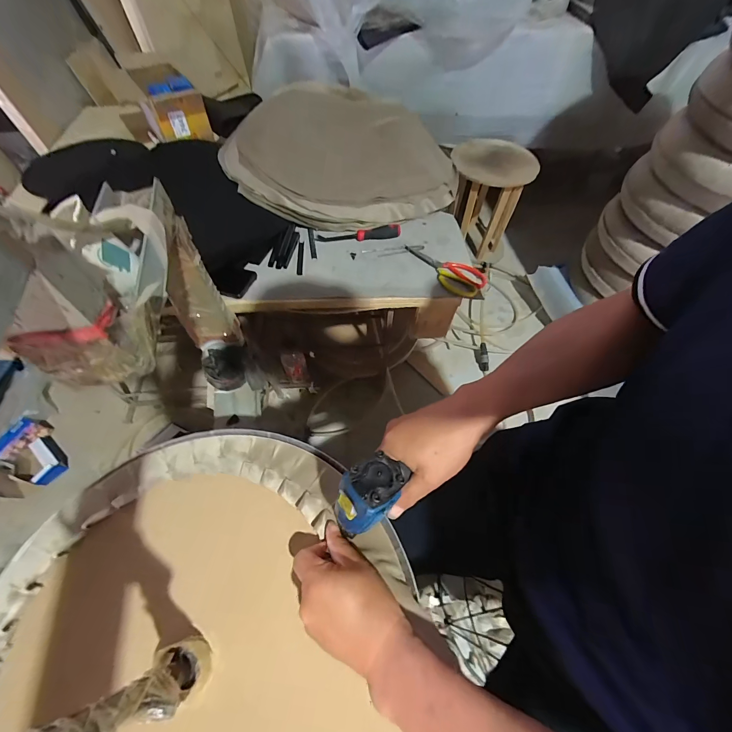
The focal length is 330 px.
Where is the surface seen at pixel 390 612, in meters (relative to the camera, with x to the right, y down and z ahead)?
(0.023, 0.228, 0.308)

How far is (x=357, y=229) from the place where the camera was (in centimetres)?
80.9

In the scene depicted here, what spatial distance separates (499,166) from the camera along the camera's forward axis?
116.9 cm

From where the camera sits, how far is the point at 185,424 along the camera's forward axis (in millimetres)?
1107

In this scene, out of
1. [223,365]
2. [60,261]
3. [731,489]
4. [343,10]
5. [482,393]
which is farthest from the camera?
[343,10]

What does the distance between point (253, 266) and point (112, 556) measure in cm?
55.4

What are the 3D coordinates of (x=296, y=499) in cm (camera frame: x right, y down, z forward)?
(-8.7, 16.6, 41.7)

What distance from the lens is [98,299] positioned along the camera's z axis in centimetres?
25.2

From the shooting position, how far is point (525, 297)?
1.35 metres

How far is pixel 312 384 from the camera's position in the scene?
108.3 cm

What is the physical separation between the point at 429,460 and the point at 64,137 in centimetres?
151.2

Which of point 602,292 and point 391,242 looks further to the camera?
point 602,292

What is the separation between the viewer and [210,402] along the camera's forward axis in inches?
28.38

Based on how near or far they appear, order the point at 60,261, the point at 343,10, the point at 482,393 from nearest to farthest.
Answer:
the point at 60,261 → the point at 482,393 → the point at 343,10

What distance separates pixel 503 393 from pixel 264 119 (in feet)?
4.40

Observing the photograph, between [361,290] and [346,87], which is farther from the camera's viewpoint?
[346,87]

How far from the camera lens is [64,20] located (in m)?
1.20

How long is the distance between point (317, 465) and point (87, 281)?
314 millimetres

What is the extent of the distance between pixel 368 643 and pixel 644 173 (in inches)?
45.84

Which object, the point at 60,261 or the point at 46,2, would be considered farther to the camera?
the point at 46,2

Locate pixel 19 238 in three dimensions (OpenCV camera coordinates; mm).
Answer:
(-195, -72, 188)

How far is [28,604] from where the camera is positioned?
0.37 metres

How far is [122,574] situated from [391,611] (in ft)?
1.15
